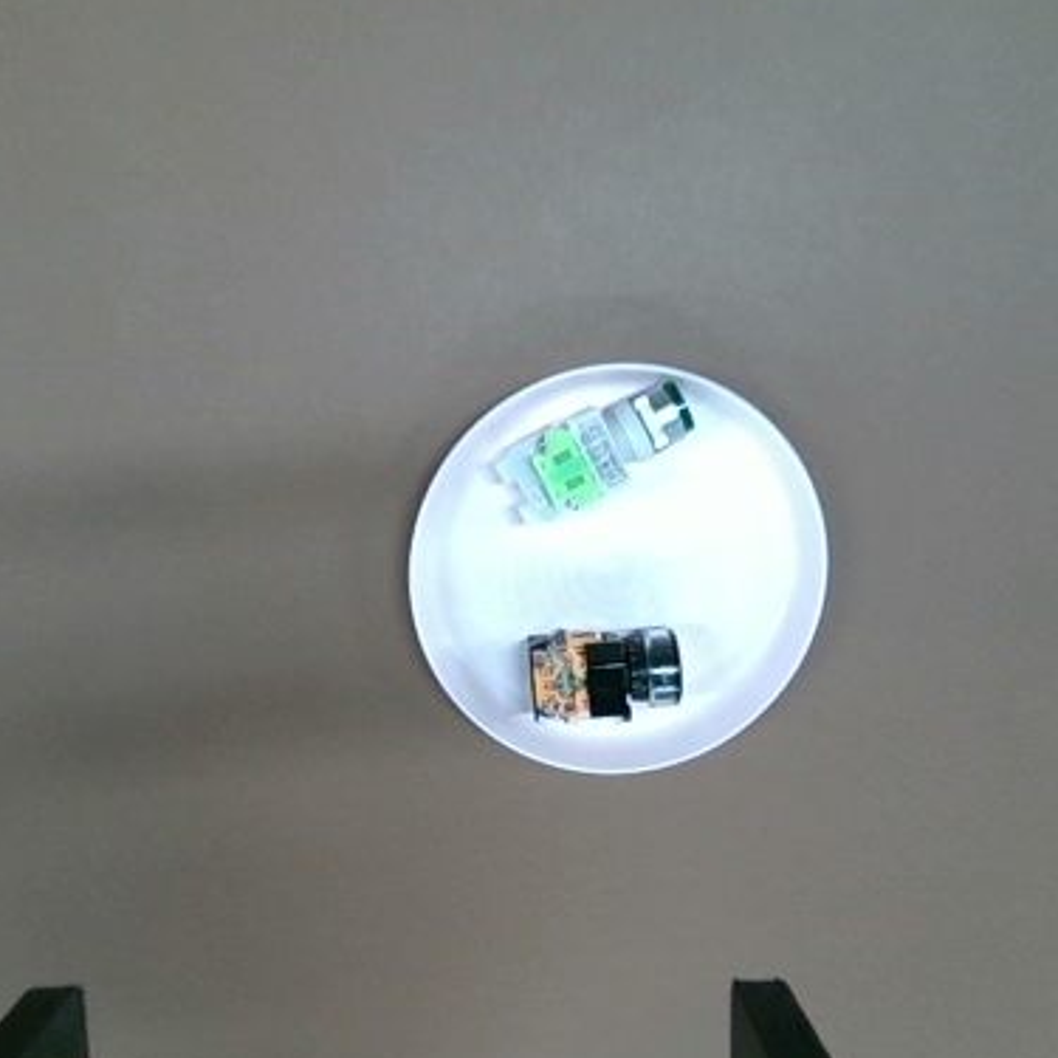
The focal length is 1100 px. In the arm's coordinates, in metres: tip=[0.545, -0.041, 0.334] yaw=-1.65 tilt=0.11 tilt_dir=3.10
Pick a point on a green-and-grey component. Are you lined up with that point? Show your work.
Green-and-grey component: pixel (565, 466)
Spot straight below the gripper: (444, 569)
Gap right in the picture ~ 0.051 m
Gap up in the picture ~ 0.048 m
Picture right, in the arm's axes = (cos(yaw), sin(yaw)) = (cos(-1.65), sin(-1.65)) = (-0.079, -0.997)
Picture up, in the arm's axes = (-sin(yaw), cos(yaw)) = (0.997, -0.079)
Move = gap right * picture right + gap up * picture up = 0.051 * (-0.079, -0.997) + 0.048 * (0.997, -0.079) = (0.044, -0.055) m
Goal = tip + move = (0.545, -0.041) + (0.044, -0.055) = (0.589, -0.096) m
Distance to move = sqrt(0.044**2 + (-0.055)**2) = 0.070 m
Lined up (within 0.02 m)? 0.070 >= 0.02, so no
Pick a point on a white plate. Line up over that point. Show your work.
White plate: pixel (709, 545)
Spot straight below the gripper: (444, 569)
Gap right in the picture ~ 0.120 m
Gap up in the picture ~ 0.009 m
Picture right, in the arm's axes = (cos(yaw), sin(yaw)) = (cos(-1.65), sin(-1.65)) = (-0.079, -0.997)
Picture up, in the arm's axes = (-sin(yaw), cos(yaw)) = (0.997, -0.079)
Move = gap right * picture right + gap up * picture up = 0.120 * (-0.079, -0.997) + 0.009 * (0.997, -0.079) = (-0.001, -0.120) m
Goal = tip + move = (0.545, -0.041) + (-0.001, -0.120) = (0.544, -0.161) m
Distance to move = sqrt((-0.001)**2 + (-0.120)**2) = 0.120 m
Lined up before the move (within 0.02 m)? 0.120 >= 0.02, so no
